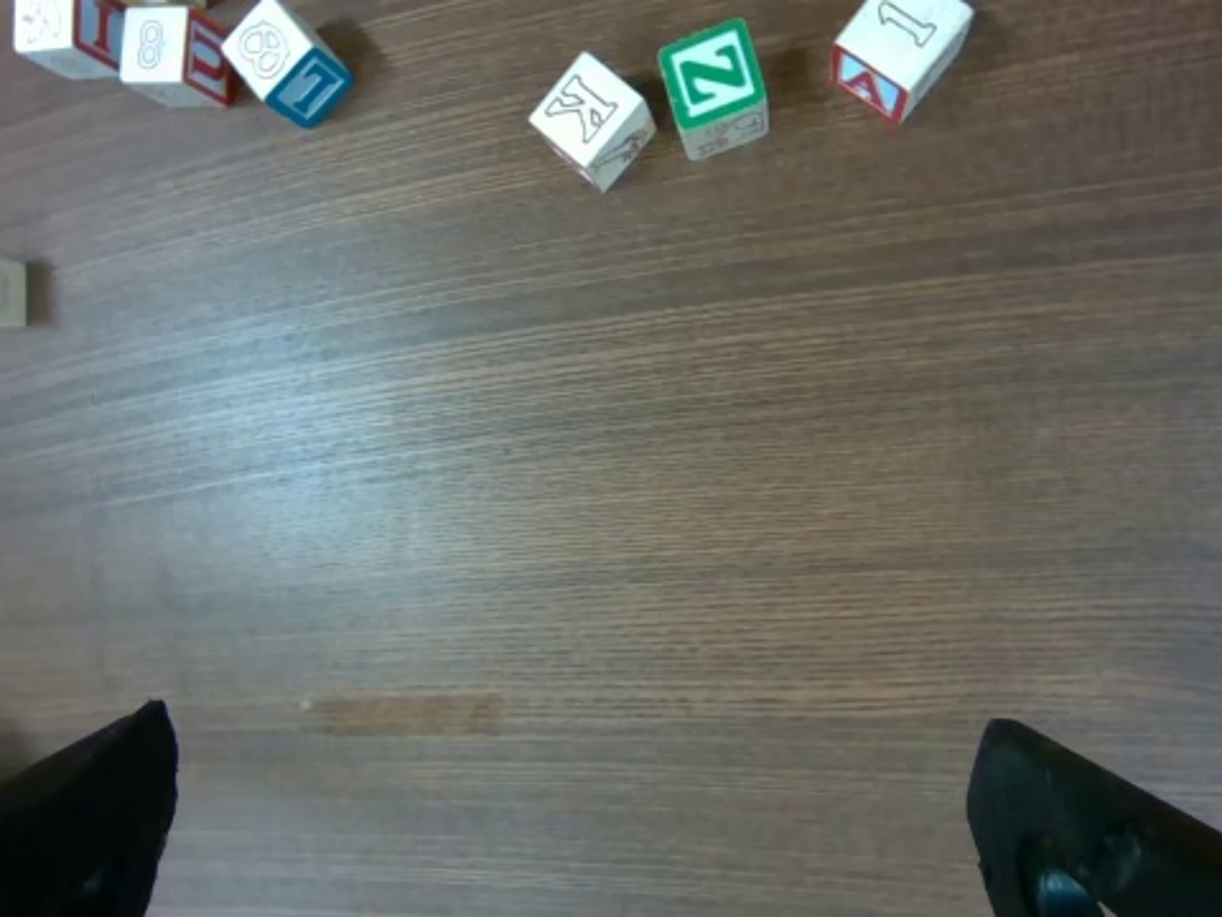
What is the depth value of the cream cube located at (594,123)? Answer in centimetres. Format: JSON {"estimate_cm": 27.9}
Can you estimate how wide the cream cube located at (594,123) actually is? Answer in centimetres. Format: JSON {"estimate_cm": 3.6}
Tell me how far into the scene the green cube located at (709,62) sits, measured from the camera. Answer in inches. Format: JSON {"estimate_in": 10.6}
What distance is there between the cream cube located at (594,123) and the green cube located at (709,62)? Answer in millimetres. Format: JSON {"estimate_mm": 42}
